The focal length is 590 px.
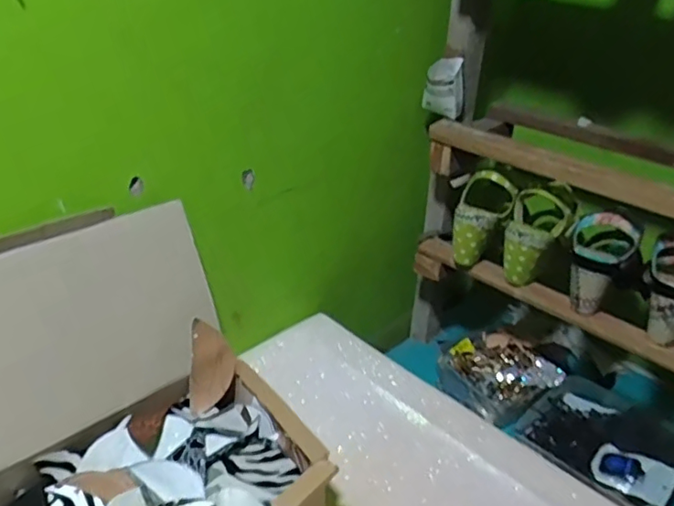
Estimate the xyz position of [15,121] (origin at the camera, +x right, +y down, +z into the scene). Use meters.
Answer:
(-0.282, -0.116, 0.519)

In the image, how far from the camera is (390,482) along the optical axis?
2.222ft

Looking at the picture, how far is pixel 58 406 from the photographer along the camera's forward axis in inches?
23.31

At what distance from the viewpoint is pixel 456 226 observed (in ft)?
2.811

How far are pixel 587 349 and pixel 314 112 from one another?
2.155 feet

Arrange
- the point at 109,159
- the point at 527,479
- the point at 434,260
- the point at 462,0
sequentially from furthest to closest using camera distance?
1. the point at 434,260
2. the point at 462,0
3. the point at 527,479
4. the point at 109,159

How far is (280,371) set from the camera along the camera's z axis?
0.825 m

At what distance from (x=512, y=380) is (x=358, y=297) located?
0.943 feet

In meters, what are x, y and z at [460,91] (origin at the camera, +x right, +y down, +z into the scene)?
(0.180, -0.236, 0.862)

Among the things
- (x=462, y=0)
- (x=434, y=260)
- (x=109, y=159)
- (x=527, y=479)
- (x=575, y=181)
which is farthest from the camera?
(x=434, y=260)

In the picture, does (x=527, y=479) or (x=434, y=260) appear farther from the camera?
(x=434, y=260)

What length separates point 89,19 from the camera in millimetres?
524

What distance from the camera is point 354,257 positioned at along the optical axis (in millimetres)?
997

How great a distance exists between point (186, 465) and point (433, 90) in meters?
0.595

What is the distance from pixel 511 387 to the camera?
91.6 centimetres

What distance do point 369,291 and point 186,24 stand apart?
0.574 meters

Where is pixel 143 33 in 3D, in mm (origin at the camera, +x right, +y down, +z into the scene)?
(-187, -212, 569)

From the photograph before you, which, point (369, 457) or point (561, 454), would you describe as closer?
point (369, 457)

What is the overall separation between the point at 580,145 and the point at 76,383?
2.433 ft

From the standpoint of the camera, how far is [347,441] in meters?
0.739

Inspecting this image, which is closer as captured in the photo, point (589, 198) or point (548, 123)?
point (589, 198)

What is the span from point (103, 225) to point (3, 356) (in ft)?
0.510

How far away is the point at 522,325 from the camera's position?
3.773ft
